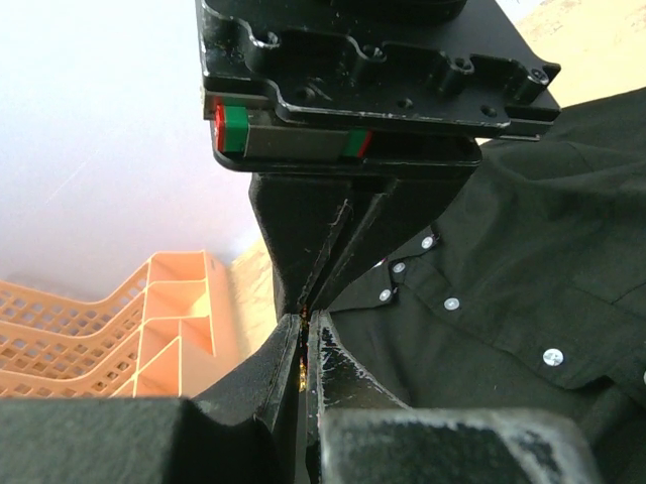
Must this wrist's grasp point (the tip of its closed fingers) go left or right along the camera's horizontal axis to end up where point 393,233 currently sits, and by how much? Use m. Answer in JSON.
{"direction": "right", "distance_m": 0.023}

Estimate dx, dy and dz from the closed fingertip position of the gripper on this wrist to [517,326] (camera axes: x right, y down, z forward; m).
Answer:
(0.139, 0.032, 0.147)

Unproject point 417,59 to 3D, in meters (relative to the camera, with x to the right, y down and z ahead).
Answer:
(0.019, -0.037, 0.087)

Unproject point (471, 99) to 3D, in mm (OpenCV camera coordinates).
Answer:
(31, -30, 89)

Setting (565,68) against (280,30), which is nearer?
(280,30)

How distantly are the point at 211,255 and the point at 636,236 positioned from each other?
53.3 centimetres

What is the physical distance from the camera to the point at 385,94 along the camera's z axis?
0.269ft

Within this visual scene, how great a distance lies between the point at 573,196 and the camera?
0.304m

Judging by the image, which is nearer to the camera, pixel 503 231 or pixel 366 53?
pixel 366 53

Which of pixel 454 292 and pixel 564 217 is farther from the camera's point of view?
pixel 454 292

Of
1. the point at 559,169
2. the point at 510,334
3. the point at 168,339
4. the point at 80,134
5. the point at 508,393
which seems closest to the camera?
the point at 508,393

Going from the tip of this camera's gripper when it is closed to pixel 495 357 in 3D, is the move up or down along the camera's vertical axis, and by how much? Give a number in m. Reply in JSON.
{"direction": "down", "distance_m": 0.053}

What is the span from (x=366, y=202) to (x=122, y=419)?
0.259 feet

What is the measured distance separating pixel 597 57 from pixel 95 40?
54.7 centimetres

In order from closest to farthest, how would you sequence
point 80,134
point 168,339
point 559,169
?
point 559,169
point 168,339
point 80,134

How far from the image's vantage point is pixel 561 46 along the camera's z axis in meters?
0.470

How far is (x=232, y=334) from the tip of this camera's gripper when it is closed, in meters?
0.391

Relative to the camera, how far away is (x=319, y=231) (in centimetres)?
11.0

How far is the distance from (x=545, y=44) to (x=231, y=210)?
0.459m

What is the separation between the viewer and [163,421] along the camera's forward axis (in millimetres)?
33

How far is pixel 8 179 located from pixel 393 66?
63.7cm

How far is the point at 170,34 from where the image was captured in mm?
521

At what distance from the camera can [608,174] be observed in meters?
0.292

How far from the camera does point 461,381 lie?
11.73 inches

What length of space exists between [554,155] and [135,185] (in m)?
0.514

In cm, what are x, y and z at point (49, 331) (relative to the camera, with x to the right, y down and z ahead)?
(-38.1, 12.5, 60.5)

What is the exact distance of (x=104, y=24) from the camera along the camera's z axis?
0.503 metres
